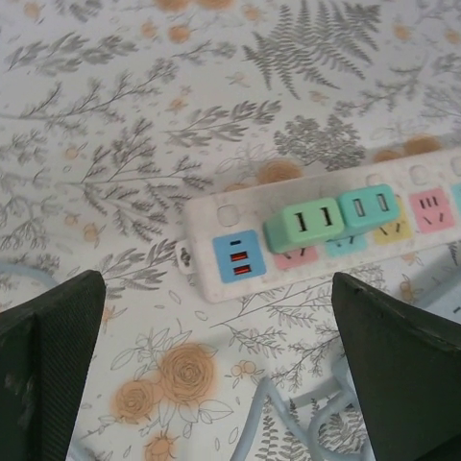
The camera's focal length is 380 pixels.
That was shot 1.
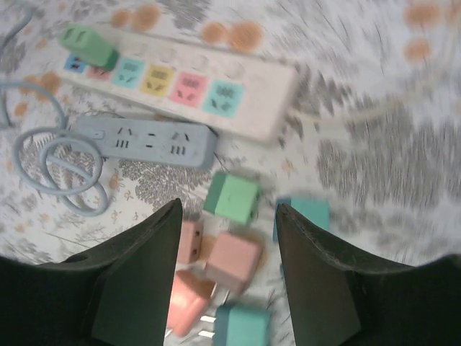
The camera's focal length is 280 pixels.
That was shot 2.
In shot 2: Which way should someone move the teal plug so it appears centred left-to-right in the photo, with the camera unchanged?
right
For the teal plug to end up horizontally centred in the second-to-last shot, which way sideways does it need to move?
left
